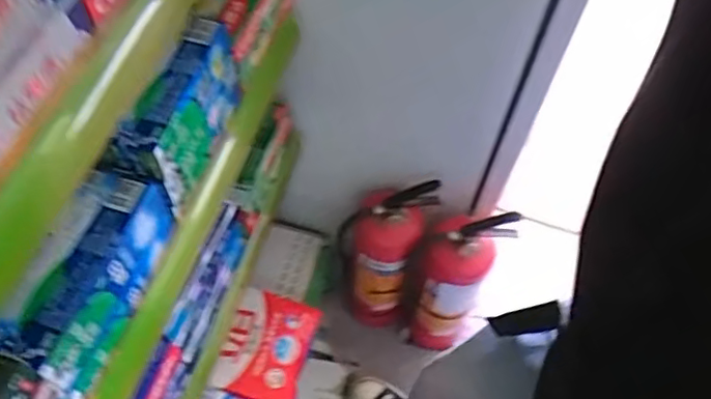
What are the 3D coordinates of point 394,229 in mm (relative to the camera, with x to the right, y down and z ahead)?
(71, 55, 1153)

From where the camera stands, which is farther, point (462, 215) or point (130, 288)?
point (462, 215)

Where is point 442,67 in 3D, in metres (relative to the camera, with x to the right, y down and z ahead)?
(0.138, -0.210, 1.015)

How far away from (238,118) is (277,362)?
1.908ft

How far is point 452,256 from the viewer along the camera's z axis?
114.4 cm

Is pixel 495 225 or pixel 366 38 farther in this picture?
pixel 495 225

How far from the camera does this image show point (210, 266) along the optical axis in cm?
85.1

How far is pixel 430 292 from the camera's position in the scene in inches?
49.07

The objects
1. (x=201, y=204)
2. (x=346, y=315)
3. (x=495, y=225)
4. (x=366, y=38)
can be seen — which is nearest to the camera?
(x=201, y=204)

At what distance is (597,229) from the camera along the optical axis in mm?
420

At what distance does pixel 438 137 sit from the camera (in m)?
1.137

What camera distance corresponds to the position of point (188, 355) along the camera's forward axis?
86.6 cm

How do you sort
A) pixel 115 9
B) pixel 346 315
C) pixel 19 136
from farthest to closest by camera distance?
1. pixel 346 315
2. pixel 115 9
3. pixel 19 136

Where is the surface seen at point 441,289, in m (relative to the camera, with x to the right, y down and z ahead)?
(0.167, 0.176, 1.240)

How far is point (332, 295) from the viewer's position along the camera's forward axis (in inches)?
58.04

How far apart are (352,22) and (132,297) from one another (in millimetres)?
527

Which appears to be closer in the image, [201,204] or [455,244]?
[201,204]

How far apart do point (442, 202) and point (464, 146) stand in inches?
4.25

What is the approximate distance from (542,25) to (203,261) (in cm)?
55.1

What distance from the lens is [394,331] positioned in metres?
1.497

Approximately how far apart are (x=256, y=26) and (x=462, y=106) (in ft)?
1.382

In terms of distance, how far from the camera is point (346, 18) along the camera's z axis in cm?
93.0

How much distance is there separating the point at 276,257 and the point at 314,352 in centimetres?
23.6
